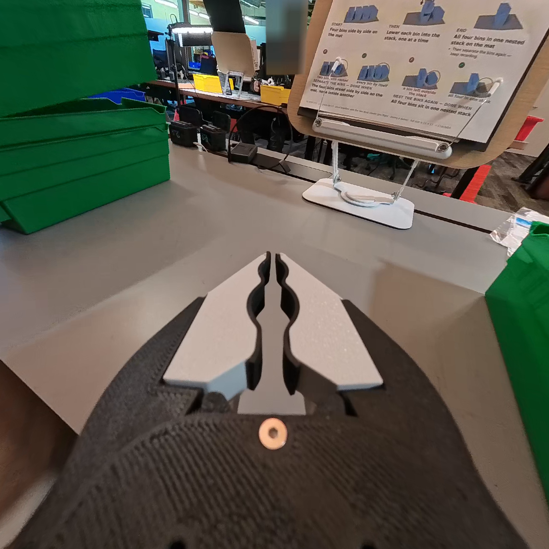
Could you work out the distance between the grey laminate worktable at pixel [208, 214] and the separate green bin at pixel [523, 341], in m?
About 0.429 m.
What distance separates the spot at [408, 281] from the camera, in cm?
It's roughly 31.8 cm from the lens.
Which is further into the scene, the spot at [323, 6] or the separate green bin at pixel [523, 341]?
The spot at [323, 6] is the more distant one.
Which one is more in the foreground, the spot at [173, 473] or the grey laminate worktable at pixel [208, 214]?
It looks like the spot at [173, 473] is nearer.
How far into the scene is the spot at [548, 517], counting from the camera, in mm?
148 mm.
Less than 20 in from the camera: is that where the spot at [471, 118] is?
yes
